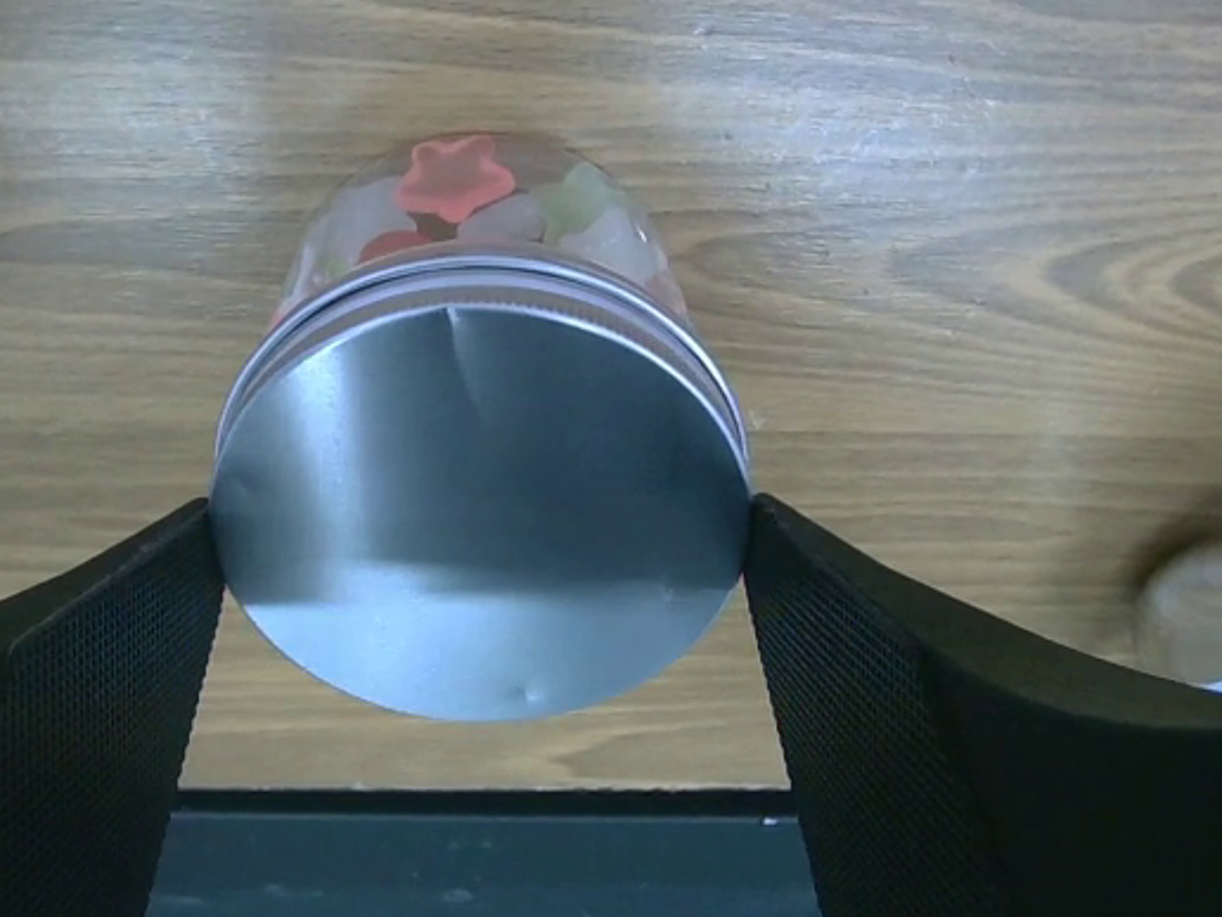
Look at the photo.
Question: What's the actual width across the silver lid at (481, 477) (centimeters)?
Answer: 7.7

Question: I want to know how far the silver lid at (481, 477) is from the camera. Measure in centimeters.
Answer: 13.2

